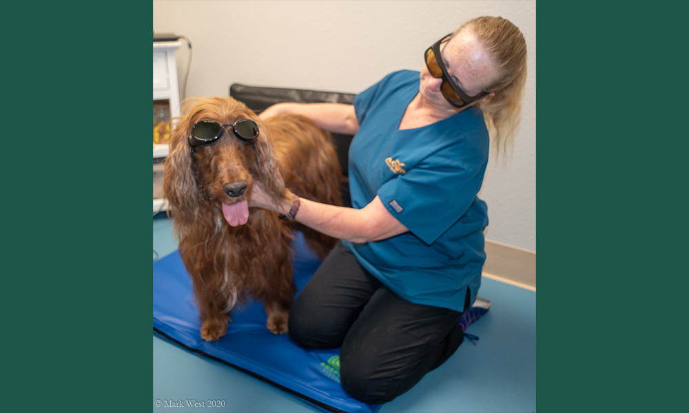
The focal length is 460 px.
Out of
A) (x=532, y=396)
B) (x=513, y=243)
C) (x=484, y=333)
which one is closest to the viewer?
(x=532, y=396)

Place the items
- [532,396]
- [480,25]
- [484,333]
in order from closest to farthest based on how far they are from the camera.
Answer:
[480,25]
[532,396]
[484,333]

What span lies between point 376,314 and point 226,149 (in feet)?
3.41

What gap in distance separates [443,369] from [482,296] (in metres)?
0.80

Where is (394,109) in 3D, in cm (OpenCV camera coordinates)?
(24, -47, 221)

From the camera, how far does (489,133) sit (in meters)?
2.29

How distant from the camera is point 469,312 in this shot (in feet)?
8.52

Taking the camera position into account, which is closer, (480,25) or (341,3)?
(480,25)

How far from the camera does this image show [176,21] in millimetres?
3484

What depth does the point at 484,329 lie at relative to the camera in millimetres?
2564

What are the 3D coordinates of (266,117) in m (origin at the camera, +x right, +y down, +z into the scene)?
(-0.44, -0.51, 2.61)

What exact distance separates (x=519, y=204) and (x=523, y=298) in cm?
60

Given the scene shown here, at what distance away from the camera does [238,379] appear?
2.16 metres

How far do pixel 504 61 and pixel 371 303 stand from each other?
1.24m

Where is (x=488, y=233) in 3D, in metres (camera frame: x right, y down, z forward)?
(1.00, 0.19, 3.20)

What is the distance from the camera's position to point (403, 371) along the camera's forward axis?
2.03 metres

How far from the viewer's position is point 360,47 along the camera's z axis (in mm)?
3109

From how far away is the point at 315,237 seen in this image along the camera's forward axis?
288cm

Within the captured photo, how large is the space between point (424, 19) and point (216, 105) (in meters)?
1.61

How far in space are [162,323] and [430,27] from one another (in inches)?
91.2

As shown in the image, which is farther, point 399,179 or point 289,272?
point 289,272

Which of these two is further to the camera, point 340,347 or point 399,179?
point 340,347

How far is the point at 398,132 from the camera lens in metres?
2.08
